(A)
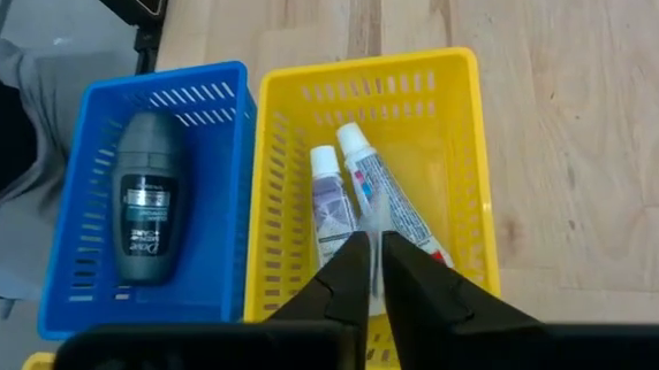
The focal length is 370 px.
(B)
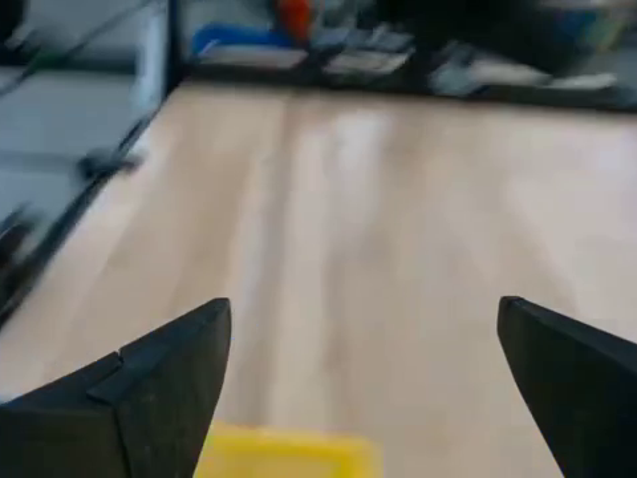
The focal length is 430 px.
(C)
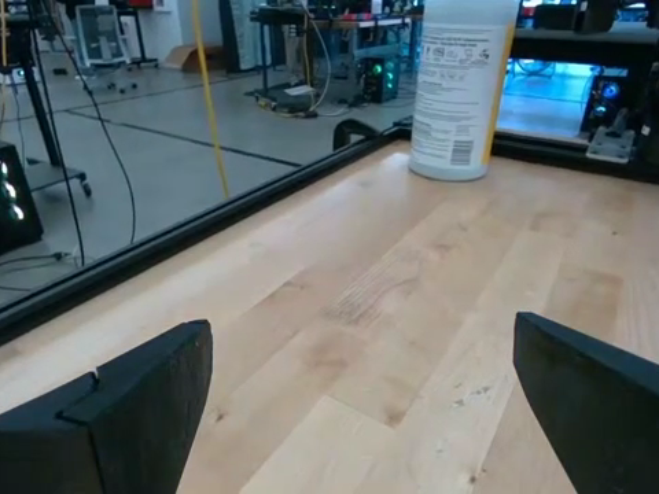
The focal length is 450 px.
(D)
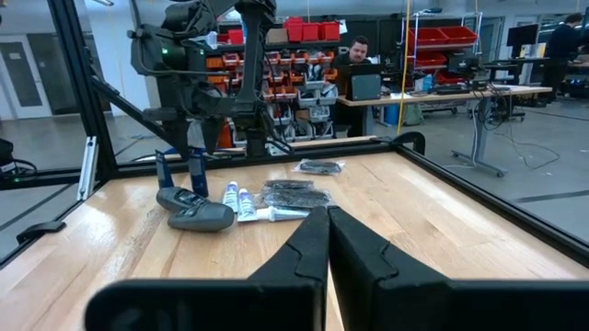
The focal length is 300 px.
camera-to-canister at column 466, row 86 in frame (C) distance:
20 in
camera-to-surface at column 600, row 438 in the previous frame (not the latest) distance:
3 in
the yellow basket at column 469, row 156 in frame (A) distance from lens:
7 in
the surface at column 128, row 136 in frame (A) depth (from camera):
9 in
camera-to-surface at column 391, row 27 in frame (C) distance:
186 in
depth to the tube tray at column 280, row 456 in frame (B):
8 in
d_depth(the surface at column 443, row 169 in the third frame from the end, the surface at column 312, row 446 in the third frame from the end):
12 in
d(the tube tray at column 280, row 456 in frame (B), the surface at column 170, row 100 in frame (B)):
20 in
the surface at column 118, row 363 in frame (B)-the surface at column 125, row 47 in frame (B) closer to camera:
the surface at column 118, row 363 in frame (B)
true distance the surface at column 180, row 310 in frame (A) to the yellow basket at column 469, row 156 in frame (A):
8 in
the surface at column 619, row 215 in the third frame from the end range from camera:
17 in
